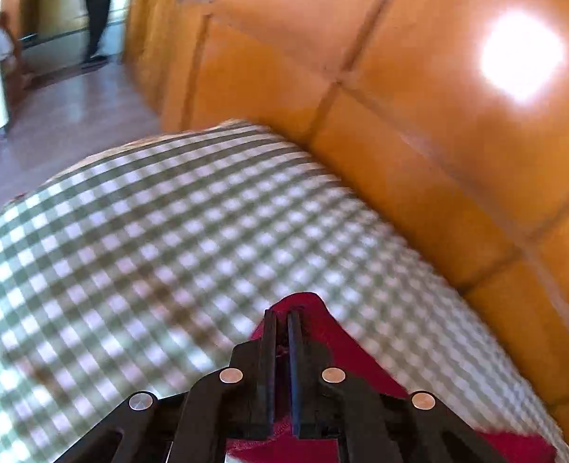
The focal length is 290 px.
**What is the distance between the camera and pixel (x=472, y=369)?
a) 11.5 inches b) 6.4 inches**
a) 11.5 inches

**Tell me the distance between the camera and pixel (x=285, y=117).
a) 90.7 inches b) 19.9 inches c) 42.5 inches**
b) 19.9 inches

**Camera distance of pixel (x=210, y=148)?
a) 14.8 inches b) 7.5 inches c) 3.8 inches**
a) 14.8 inches

**Is pixel (x=172, y=168) less than 6 inches away from where the picture was taken?
a) Yes b) No**
b) No

**Is pixel (x=496, y=76) set back farther from the camera than pixel (x=307, y=101)?
a) Yes b) No**
b) No

**What depth does the camera see pixel (x=299, y=375) at?
a) 0.4 inches b) 1.5 inches c) 0.7 inches d) 3.0 inches**
d) 3.0 inches

**How far is it from pixel (x=472, y=369) over to pixel (x=307, y=101)?
a) 88.8 inches b) 19.0 inches c) 41.1 inches**
b) 19.0 inches

